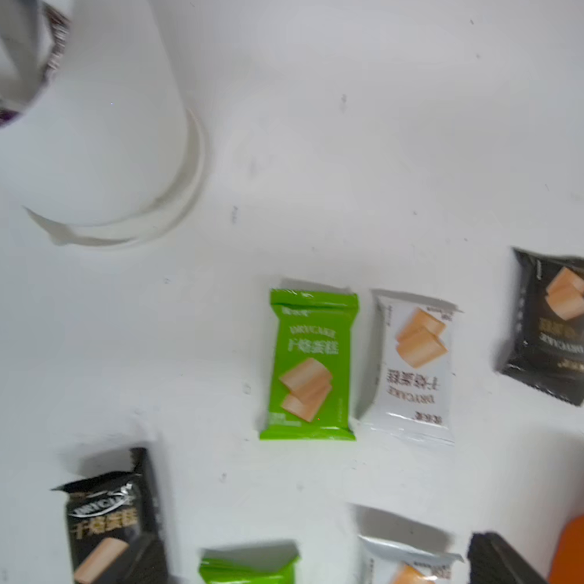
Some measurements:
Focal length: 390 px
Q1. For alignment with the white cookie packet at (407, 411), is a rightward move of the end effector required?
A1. Yes

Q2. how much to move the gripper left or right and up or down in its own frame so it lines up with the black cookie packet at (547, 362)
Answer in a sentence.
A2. The alignment correction needed for the black cookie packet at (547, 362) in the gripper's own frame is 13.5 cm right and 3.3 cm down.

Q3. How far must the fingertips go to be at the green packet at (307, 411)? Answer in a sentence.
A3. The straight-line distance between the gripper tips and the green packet at (307, 411) is 12.1 cm.

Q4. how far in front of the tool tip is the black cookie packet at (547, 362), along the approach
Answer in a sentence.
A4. The approach-axis offset between the TCP and the black cookie packet at (547, 362) is 13.5 cm.

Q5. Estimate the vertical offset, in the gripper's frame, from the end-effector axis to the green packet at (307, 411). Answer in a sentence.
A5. The up/down offset of the green packet at (307, 411) from the tool axis, in the gripper's own frame, is 4.8 cm down.

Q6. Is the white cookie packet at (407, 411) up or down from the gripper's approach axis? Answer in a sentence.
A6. In gripper coordinates, pointing straight at the white cookie packet at (407, 411) requires the gripper to move down.

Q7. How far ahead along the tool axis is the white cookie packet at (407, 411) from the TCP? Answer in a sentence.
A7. Measured along the approach axis, the fingertips are short of the white cookie packet at (407, 411) by 11.3 cm.

